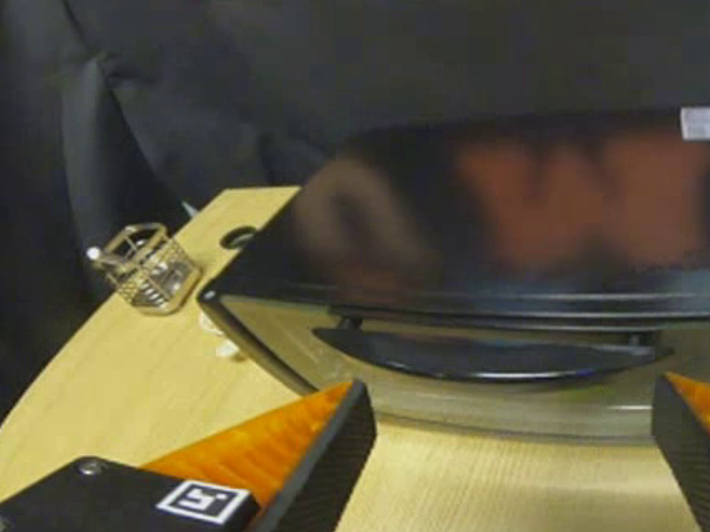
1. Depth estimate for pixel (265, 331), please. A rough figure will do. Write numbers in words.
Thirty-four centimetres.
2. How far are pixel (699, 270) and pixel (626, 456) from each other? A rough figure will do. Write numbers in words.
Twenty centimetres.
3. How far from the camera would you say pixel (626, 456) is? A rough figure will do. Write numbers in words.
Thirty-three centimetres.
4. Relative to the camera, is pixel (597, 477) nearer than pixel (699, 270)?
No.
